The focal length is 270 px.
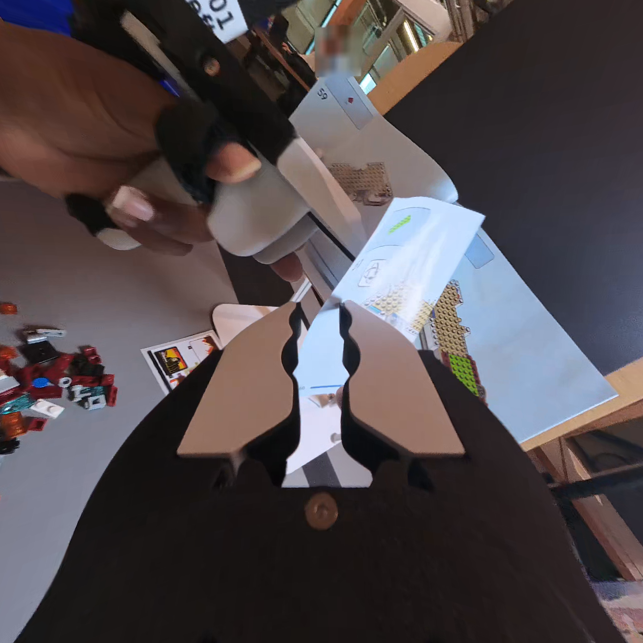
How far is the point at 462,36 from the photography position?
351.9 centimetres

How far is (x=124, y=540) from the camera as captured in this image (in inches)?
1.93

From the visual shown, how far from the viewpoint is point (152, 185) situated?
5.50 inches

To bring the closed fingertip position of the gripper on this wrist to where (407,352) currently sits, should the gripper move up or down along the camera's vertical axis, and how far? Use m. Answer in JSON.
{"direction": "down", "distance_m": 0.019}

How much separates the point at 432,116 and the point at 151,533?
0.32m

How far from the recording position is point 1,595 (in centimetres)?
14.4

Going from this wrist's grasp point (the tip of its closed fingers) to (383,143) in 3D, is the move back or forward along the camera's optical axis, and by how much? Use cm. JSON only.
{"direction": "forward", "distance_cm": 9.6}

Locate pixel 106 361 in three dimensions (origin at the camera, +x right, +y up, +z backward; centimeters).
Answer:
(-19.1, -3.5, -23.9)

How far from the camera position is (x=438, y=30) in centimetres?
369.7

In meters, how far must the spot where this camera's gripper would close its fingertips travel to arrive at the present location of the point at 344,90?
0.24

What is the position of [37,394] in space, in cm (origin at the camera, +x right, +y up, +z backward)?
(-20.5, -5.2, -19.4)

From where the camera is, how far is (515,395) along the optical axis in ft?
0.69

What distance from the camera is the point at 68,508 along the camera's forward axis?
6.95 inches

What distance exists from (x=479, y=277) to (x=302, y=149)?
0.597ft

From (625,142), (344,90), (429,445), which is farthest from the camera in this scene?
(344,90)

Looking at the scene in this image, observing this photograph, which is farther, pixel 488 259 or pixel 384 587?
pixel 488 259

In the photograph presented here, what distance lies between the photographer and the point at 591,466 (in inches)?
91.35

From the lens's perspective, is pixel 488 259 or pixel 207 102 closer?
pixel 207 102

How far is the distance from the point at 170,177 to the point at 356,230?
0.323ft

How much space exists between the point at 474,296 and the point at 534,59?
199mm

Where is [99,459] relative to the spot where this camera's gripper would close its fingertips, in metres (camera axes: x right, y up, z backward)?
(-0.164, -0.111, -0.056)

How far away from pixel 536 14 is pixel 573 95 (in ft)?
0.26

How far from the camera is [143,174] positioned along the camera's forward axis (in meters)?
0.14

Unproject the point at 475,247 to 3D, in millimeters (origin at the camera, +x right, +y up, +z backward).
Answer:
(127, 61, -223)

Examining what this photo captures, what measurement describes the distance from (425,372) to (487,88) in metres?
0.28

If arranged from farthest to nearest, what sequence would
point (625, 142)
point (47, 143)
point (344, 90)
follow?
point (344, 90), point (625, 142), point (47, 143)

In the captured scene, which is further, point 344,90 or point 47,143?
point 344,90
